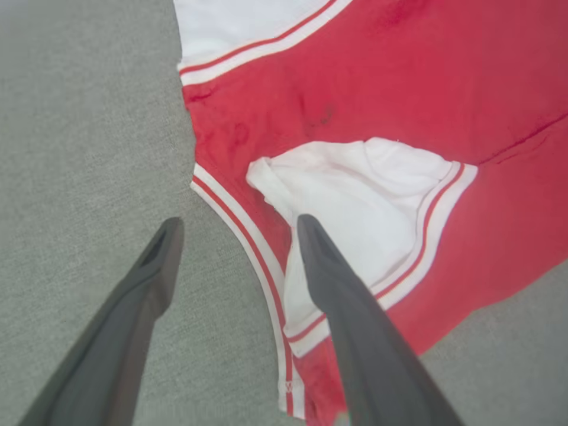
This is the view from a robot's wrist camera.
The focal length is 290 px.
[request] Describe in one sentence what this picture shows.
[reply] Two dark gripper fingers reach over a red and white piece of clothing with striped trim, lying on a plain grey surface.
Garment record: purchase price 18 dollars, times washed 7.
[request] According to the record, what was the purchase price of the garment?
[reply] 18 dollars
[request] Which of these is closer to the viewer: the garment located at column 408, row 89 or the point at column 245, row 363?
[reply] point at column 245, row 363
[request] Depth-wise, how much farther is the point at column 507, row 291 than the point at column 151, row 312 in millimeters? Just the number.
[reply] 137
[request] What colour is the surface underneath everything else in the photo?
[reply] Grey
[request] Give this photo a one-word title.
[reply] Laundry
